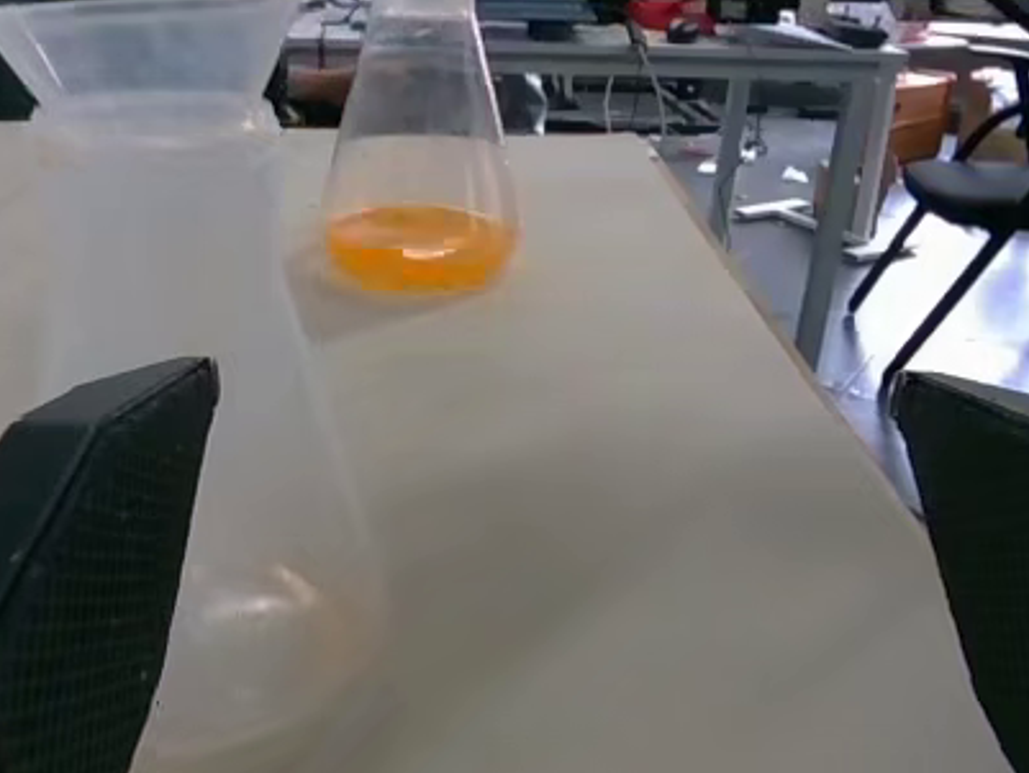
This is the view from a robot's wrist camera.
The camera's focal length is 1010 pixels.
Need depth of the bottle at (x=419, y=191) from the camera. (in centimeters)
41.2 cm

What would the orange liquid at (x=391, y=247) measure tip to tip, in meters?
0.081 m

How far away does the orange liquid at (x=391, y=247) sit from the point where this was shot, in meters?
0.431 m

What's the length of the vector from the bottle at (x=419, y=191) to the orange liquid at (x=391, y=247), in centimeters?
3.1 cm

